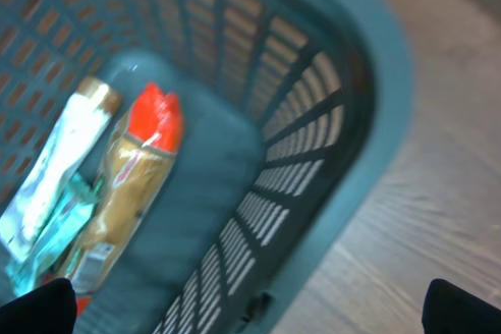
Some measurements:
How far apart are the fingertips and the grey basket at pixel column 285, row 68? 19.1 cm.
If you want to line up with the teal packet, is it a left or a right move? Left.
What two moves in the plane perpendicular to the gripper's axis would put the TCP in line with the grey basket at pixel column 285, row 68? 3.0 cm right, 3.9 cm up.
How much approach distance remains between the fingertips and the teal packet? 22.5 cm.
